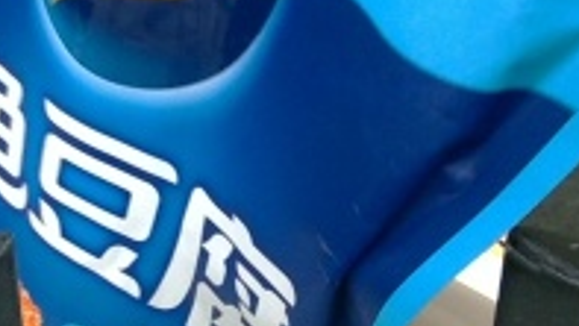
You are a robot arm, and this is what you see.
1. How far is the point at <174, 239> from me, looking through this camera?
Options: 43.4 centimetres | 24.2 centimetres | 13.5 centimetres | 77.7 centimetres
13.5 centimetres
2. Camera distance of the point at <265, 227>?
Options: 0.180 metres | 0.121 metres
0.121 metres
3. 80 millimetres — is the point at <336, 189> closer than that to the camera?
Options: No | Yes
No
